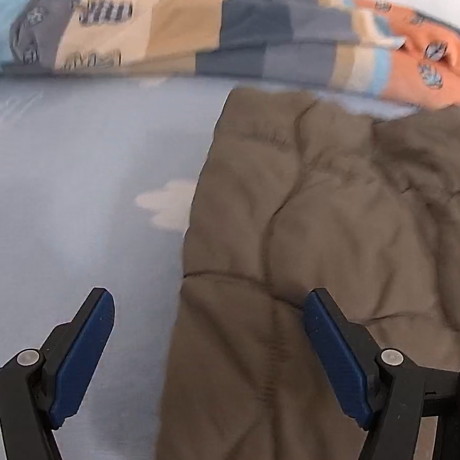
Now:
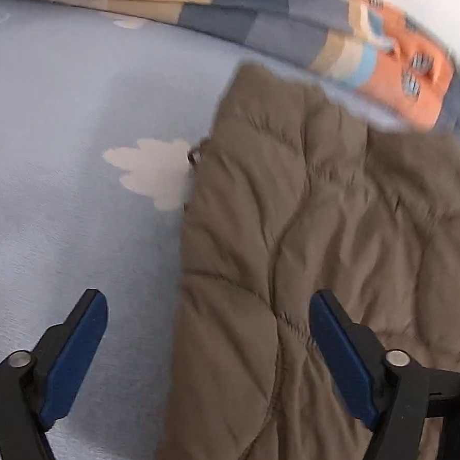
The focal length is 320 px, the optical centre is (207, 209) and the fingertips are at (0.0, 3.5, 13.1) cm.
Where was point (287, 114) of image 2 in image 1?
[277, 119]
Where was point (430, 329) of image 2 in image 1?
[456, 309]
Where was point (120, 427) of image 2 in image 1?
[147, 441]
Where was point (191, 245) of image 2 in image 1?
[187, 253]
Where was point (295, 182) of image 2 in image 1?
[286, 176]
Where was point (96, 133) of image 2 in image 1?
[129, 183]
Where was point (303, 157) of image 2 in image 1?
[296, 154]
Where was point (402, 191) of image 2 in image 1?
[412, 174]
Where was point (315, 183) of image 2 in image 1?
[308, 174]
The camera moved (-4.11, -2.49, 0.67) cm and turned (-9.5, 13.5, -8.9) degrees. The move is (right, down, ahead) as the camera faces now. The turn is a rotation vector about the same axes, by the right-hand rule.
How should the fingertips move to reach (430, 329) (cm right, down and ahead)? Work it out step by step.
Match in image 1: (456, 309)
Lens distortion: large, but it mostly cancels out here
With the camera's turn undone = (456, 309) rotated by (9.5, -13.5, 8.9) degrees = (334, 270)
Shift in x = 334 - 430 = -96 px
Pixels from centre = 334 - 207 = 127 px
Depth = (focal length * move right - pixels from centre * move ahead) / shift = (320 * (-4.11) - 127 * 0.67) / (-96) = (-1315.2 - 85.09) / (-96) = -1400.29 / (-96) = 14.6 cm
Right of the camera: about 13.3 cm
Down from the camera: about 7.3 cm
Offset = (right, down, depth) - fingertips = (13.3, 7.3, 14.6) - (0.0, 3.5, 13.1) = (13.3, 3.8, 1.5) cm
Between the fingers? no
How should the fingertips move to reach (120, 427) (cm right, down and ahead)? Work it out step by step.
Match in image 1: (147, 441)
Lens distortion: large, but it mostly cancels out here
With the camera's turn undone = (147, 441) rotated by (9.5, -13.5, 8.9) degrees = (42, 366)
Shift in x = 42 - 120 = -78 px
Pixels from centre = 42 - 207 = -165 px
Depth = (focal length * move right - pixels from centre * move ahead) / shift = (320 * (-4.11) - (-165) * 0.67) / (-78) = (-1315.2 - (-110.55)) / (-78) = -1204.65 / (-78) = 15.4 cm
Right of the camera: about -5.3 cm
Down from the camera: about 13.2 cm
Offset = (right, down, depth) - fingertips = (-5.3, 13.2, 15.4) - (0.0, 3.5, 13.1) = (-5.3, 9.7, 2.3) cm
Between the fingers? no
